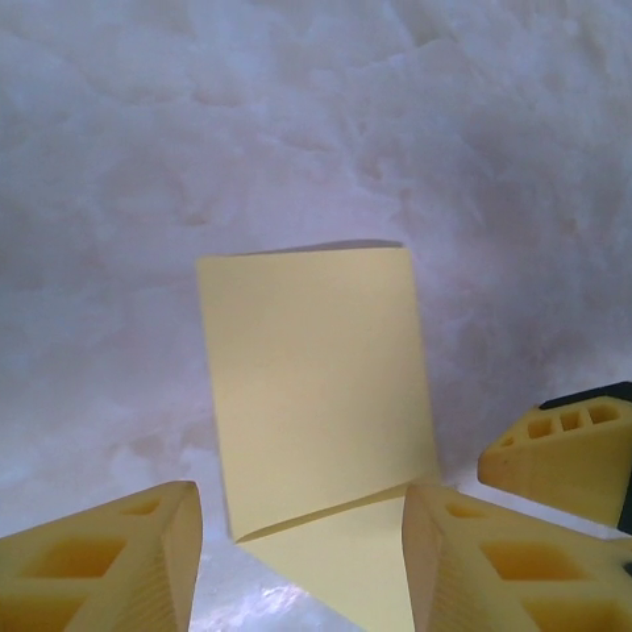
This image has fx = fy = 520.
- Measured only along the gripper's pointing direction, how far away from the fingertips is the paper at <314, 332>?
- I'd say 4.3 inches.
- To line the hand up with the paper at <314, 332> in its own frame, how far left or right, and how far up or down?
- Move 0.2 inches right and 0.8 inches down.
